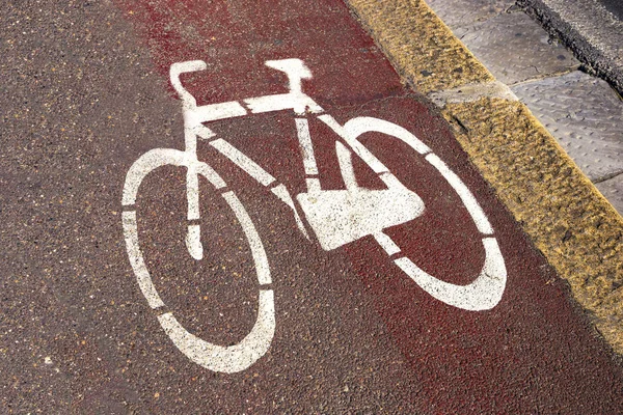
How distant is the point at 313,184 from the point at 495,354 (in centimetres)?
129

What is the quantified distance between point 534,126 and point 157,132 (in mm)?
2253

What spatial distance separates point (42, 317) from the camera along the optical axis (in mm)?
2900

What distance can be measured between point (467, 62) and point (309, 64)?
3.53 feet

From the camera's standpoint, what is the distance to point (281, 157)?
3662mm

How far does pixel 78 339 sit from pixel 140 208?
2.56ft

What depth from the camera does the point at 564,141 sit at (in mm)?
3926

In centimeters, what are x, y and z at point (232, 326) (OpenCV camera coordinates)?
(-36, 54, 296)

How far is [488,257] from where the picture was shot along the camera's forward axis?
10.9 feet

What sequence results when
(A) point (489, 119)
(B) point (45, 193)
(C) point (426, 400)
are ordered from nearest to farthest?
(C) point (426, 400), (B) point (45, 193), (A) point (489, 119)

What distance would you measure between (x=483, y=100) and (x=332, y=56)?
1.04m

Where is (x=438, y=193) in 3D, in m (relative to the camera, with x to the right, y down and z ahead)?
(0.70, -0.08, 3.59)

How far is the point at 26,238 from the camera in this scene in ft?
10.5

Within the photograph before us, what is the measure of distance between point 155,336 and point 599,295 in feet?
7.05

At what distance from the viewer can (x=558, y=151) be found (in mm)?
3816

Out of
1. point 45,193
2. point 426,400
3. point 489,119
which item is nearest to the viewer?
point 426,400

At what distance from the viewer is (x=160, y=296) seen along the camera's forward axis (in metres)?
3.02

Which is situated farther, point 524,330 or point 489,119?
point 489,119

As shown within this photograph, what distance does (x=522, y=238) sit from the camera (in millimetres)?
3441

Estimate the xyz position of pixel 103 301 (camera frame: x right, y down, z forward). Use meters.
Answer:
(-0.95, 0.43, 2.98)

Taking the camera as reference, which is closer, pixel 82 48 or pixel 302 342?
pixel 302 342

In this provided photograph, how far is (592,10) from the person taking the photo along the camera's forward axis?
16.2 ft

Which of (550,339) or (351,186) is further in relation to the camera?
(351,186)
